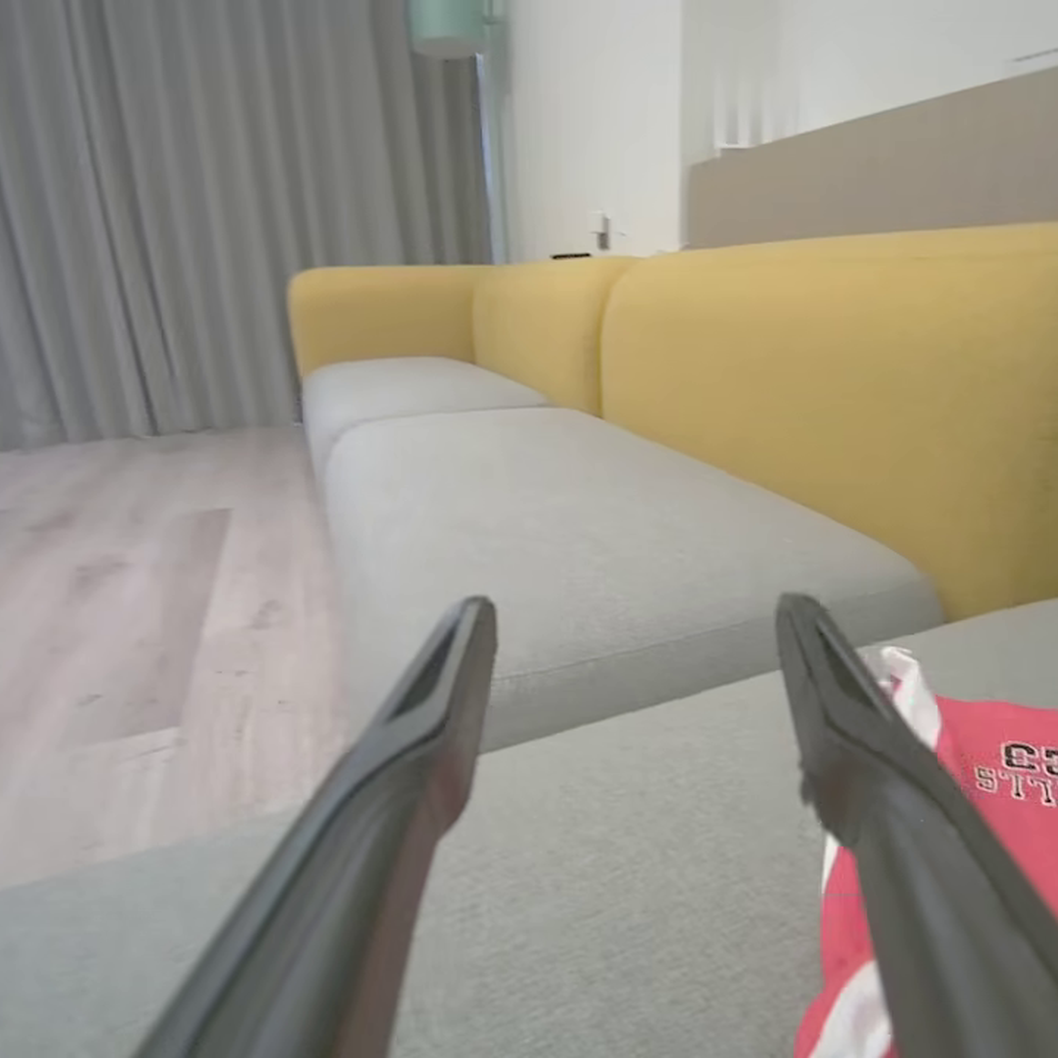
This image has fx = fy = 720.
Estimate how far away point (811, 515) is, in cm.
89.1
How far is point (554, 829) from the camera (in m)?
0.340
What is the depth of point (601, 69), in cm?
207.4
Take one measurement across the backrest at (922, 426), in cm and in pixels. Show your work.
Physical size ~ 42.5 cm
Endpoints: (910, 232), (932, 580)
Apparent size = sqrt((932 - 910)**2 + (580 - 232)**2) = 349 px
